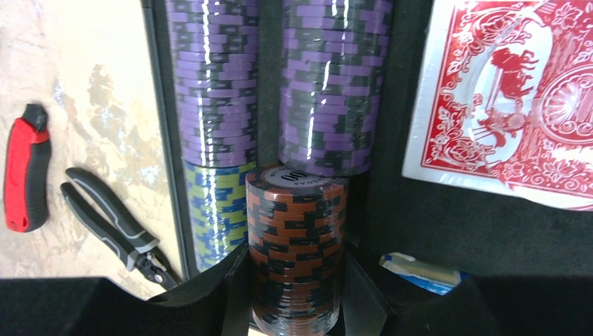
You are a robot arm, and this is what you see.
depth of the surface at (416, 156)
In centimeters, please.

From the lens, the surface at (416, 156) is about 11.0 centimeters away.

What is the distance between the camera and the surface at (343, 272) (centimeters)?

In camera coordinates, the surface at (343, 272) has a depth of 9.6 centimeters.

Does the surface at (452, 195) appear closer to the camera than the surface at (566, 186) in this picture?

no

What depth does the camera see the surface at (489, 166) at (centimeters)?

Seen from the camera, the surface at (489, 166) lies at a depth of 10.0 centimeters.

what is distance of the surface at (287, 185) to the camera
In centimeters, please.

The depth of the surface at (287, 185) is 10.4 centimeters.

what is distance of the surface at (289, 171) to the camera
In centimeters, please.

The surface at (289, 171) lies at roughly 11.8 centimeters from the camera.

